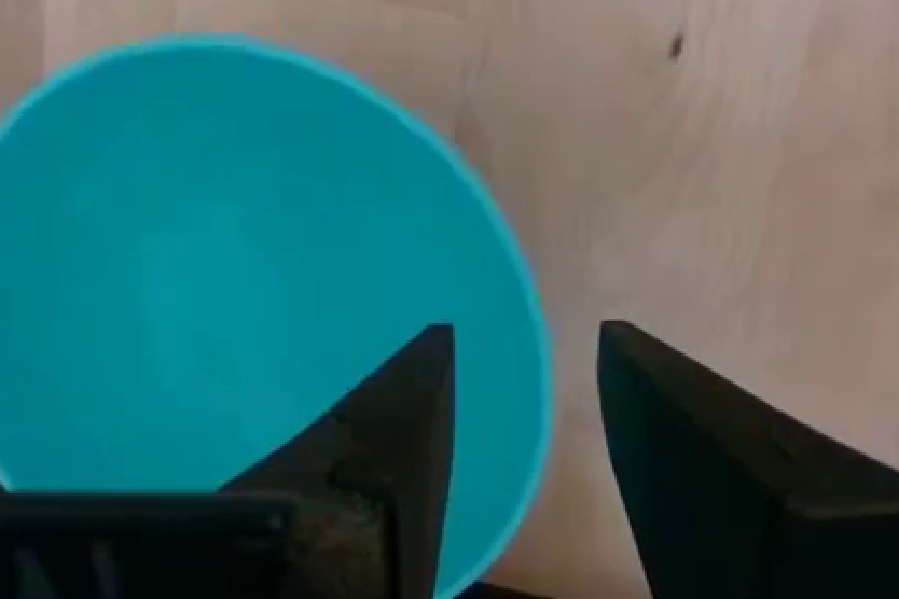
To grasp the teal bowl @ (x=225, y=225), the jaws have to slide left.
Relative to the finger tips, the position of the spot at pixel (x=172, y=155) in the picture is higher.
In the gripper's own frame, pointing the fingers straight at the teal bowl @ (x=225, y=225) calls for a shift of 0.084 m to the left and 0.020 m down.
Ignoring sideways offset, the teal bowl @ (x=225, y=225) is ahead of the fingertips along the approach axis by 0.111 m.
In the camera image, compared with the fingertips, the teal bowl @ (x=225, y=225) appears higher.
